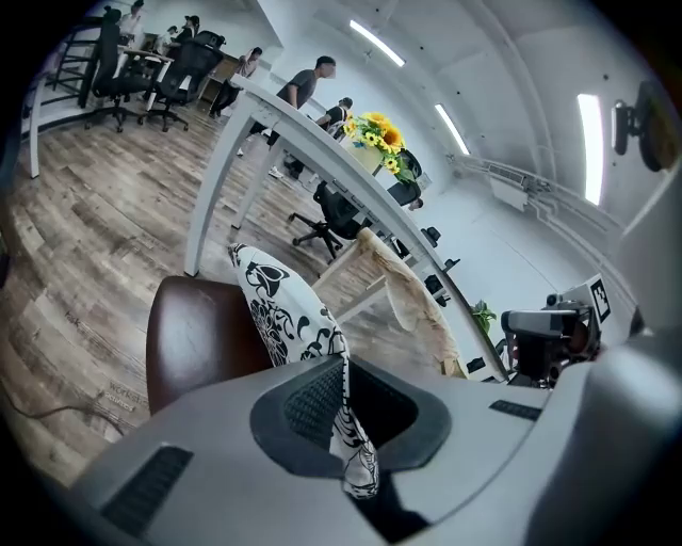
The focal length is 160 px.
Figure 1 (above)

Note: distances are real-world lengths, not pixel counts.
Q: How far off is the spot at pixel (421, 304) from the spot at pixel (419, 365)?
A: 69 inches.
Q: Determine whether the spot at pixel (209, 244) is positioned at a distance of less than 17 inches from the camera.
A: No.
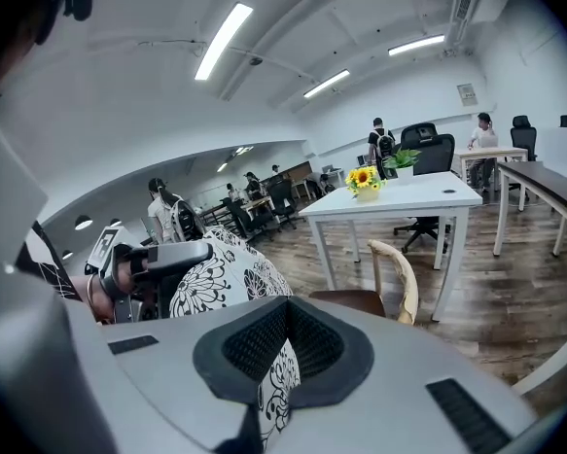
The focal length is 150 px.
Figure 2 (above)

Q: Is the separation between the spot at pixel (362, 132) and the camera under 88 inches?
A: No.
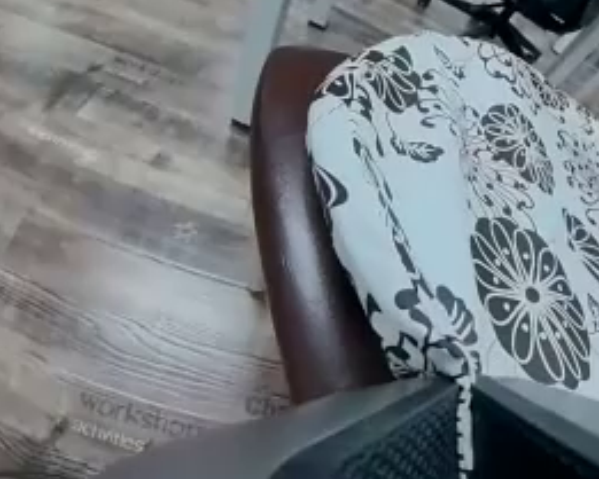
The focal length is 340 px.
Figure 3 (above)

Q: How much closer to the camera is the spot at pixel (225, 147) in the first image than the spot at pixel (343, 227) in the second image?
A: 76 inches.
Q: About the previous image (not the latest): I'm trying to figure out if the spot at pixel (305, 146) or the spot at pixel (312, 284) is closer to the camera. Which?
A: The spot at pixel (312, 284).
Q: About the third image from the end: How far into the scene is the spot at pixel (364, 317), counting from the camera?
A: 57 inches.
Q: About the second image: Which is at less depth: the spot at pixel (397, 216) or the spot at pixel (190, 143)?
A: The spot at pixel (397, 216).
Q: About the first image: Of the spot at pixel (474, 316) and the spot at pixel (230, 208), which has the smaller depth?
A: The spot at pixel (474, 316).
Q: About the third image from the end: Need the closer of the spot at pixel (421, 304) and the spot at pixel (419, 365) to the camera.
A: The spot at pixel (421, 304).
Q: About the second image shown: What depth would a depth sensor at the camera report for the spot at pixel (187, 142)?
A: 94 inches.
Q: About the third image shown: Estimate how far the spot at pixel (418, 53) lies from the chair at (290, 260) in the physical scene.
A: 5 inches.
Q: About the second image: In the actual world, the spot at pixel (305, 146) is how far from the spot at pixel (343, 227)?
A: 161 inches.
